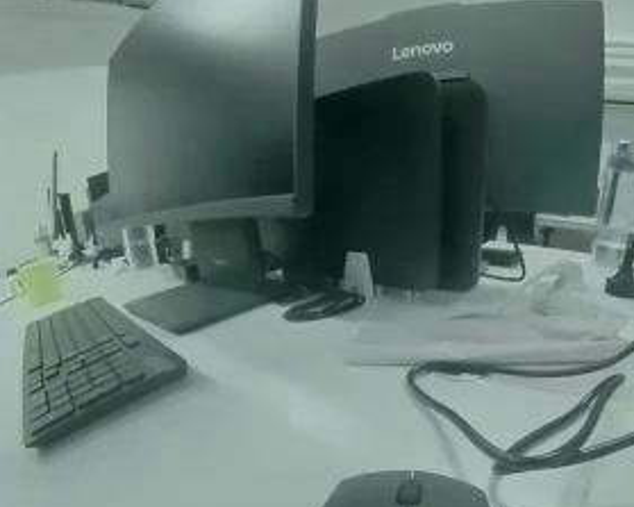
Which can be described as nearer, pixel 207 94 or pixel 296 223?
pixel 207 94

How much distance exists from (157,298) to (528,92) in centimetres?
62.2

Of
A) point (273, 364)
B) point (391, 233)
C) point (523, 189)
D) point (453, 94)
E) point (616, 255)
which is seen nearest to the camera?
point (273, 364)

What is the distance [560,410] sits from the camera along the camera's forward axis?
0.540 feet

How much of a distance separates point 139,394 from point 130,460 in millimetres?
74

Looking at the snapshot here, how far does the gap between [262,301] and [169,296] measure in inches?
6.84

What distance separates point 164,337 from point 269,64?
29.5 cm

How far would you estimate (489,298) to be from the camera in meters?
0.39

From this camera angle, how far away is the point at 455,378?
22.5cm

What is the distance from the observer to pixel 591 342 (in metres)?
0.21

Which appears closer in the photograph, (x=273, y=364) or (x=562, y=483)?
(x=562, y=483)

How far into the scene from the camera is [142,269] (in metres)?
0.84

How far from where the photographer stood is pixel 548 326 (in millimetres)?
267

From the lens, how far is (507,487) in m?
0.12

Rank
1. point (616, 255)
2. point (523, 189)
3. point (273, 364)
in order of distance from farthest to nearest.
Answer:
point (616, 255) → point (523, 189) → point (273, 364)

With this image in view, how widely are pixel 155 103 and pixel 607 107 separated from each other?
3.58 m

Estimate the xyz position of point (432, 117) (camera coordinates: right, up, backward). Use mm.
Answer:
(111, 144, -344)

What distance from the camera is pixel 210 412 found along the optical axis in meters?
0.22

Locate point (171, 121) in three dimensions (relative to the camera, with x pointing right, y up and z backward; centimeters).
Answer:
(-17.4, 16.0, -42.2)

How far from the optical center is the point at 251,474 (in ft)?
0.52

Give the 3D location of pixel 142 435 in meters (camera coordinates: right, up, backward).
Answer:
(-0.123, -0.112, -0.205)

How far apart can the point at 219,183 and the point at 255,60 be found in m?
0.12

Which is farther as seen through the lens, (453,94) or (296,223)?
(296,223)
